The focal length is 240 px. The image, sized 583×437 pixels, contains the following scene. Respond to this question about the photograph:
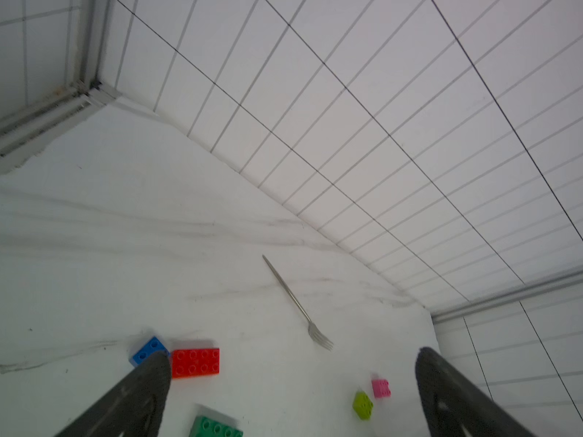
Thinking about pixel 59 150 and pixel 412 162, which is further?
pixel 412 162

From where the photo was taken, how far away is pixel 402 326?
74.7cm

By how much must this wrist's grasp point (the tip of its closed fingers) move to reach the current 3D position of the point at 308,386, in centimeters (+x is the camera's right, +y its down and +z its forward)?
(3.2, 23.2, 34.6)

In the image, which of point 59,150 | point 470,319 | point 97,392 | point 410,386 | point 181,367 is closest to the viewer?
point 97,392

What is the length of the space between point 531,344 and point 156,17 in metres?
1.171

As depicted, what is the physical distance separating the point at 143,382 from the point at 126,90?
1.923 ft

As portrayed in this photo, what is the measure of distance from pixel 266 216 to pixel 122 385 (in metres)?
0.507

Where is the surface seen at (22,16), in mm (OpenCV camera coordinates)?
(-326, -229, 292)

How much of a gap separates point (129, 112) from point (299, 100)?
0.324 m

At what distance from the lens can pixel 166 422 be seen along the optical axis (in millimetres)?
287

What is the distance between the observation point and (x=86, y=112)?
1.408 feet

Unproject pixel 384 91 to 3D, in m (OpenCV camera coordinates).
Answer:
(0.168, -0.215, 0.449)

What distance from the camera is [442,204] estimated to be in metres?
0.592

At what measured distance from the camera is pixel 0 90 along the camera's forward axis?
12.56 inches

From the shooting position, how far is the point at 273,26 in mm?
402

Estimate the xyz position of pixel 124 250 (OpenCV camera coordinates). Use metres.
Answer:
(-0.237, 0.043, 0.341)

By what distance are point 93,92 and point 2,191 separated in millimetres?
268

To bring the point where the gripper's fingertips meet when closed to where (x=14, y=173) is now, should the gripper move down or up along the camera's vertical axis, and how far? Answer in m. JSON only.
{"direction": "up", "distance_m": 0.104}

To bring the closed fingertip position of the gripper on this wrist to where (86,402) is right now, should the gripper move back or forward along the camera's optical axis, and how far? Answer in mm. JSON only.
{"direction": "forward", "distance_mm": 157}

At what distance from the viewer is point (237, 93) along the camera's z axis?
0.478m

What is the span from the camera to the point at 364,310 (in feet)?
2.163

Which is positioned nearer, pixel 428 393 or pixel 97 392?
pixel 428 393

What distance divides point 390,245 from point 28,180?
737mm

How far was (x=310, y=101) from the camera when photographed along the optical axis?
473mm

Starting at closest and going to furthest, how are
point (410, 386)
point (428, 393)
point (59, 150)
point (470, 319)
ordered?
point (428, 393) < point (59, 150) < point (410, 386) < point (470, 319)

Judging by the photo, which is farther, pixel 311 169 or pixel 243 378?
pixel 311 169

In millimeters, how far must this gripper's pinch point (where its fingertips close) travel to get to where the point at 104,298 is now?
315
